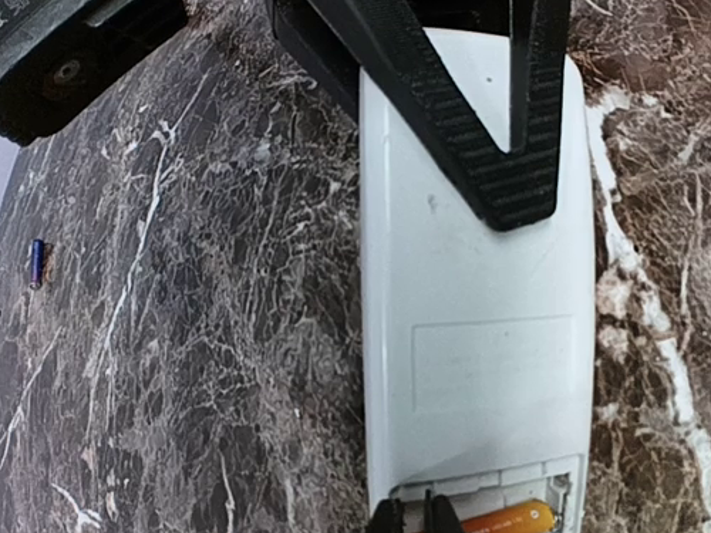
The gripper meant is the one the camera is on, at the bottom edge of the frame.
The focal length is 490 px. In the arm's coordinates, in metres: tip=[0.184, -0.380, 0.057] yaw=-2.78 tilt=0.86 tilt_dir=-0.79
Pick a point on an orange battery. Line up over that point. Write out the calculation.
Orange battery: at (495, 532)
Where the gripper would land: (482, 488)
Error right in the picture ≈ 0.012 m
Error up in the picture ≈ -0.007 m
Picture right, in the arm's axes = (cos(yaw), sin(yaw)) = (cos(-2.78), sin(-2.78)) = (-0.935, -0.354)
Picture up, in the arm's axes = (-sin(yaw), cos(yaw)) = (0.354, -0.935)
Move = error right × picture right + error up × picture up = 0.012 × (-0.935, -0.354) + (-0.007) × (0.354, -0.935) = (-0.014, 0.002) m
Goal = tip + move = (0.184, -0.380) + (-0.014, 0.002) = (0.170, -0.378) m
Distance to move = √((-0.014)² + 0.002²) = 0.014 m
Lined up before the move (within 0.02 m)? 0.014 < 0.02, so yes
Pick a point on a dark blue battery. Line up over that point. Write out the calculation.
Dark blue battery: at (37, 255)
Where the gripper would land: (482, 488)
Error right in the picture ≈ -0.344 m
Error up in the picture ≈ 0.131 m
Picture right, in the arm's axes = (cos(yaw), sin(yaw)) = (cos(-2.78), sin(-2.78)) = (-0.935, -0.354)
Picture up, in the arm's axes = (-sin(yaw), cos(yaw)) = (0.354, -0.935)
Move = error right × picture right + error up × picture up = -0.344 × (-0.935, -0.354) + 0.131 × (0.354, -0.935) = (0.368, -0.001) m
Goal = tip + move = (0.184, -0.380) + (0.368, -0.001) = (0.552, -0.381) m
Distance to move = √(0.368² + (-0.001)²) = 0.368 m
Lined up before the move (within 0.02 m)? 0.368 ≥ 0.02, so no
